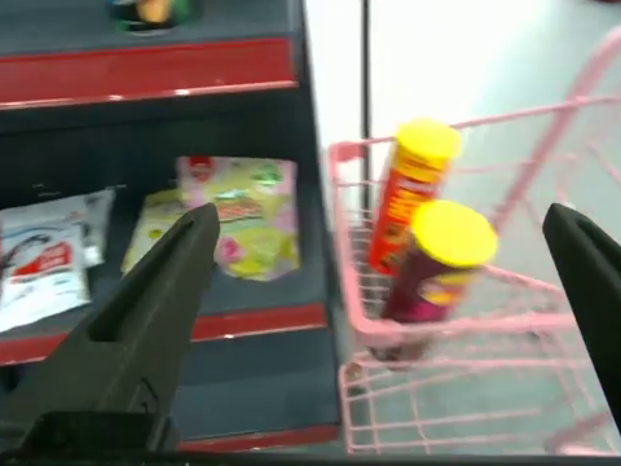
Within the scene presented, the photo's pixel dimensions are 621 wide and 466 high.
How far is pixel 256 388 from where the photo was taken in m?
1.001

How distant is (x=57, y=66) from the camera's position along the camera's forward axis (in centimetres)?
36.9

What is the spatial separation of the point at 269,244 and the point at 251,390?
49.1cm

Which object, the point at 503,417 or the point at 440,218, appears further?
the point at 503,417

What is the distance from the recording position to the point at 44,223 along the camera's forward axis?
2.526ft

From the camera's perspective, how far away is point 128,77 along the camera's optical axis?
0.372 meters

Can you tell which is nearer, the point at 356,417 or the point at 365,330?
the point at 365,330

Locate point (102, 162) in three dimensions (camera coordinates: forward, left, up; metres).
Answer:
(0.808, 0.375, 0.128)

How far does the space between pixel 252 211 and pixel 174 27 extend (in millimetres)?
298

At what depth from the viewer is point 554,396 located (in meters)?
1.018

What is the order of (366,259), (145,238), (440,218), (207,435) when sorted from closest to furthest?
(440,218), (366,259), (145,238), (207,435)

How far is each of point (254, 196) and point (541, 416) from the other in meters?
0.894

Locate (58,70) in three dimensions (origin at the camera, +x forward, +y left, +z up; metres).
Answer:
(0.369, 0.206, 0.134)

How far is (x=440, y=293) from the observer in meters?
0.356

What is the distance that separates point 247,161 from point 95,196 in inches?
15.10

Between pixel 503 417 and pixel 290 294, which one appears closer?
pixel 290 294

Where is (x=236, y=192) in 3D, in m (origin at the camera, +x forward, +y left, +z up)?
(0.624, 0.106, 0.058)

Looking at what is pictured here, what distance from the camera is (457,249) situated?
1.082 feet

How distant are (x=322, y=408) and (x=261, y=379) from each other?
0.523ft

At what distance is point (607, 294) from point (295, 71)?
0.342 m

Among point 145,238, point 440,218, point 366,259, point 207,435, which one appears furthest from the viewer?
point 207,435

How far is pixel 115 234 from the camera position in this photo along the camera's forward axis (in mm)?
804

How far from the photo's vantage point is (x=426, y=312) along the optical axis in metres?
0.378
